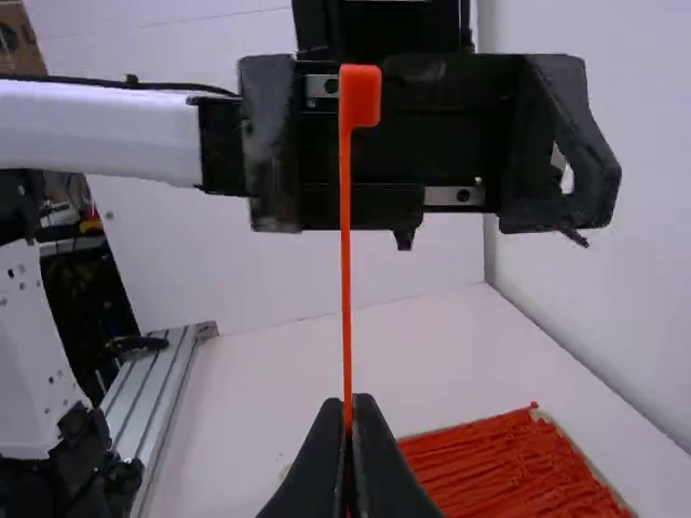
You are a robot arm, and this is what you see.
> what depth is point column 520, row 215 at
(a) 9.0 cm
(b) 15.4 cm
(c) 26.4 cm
b
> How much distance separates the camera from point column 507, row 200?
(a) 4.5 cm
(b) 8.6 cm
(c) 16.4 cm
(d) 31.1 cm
c
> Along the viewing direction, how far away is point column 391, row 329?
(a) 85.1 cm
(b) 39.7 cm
a
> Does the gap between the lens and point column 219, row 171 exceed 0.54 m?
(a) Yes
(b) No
b
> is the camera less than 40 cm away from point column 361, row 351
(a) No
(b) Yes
a
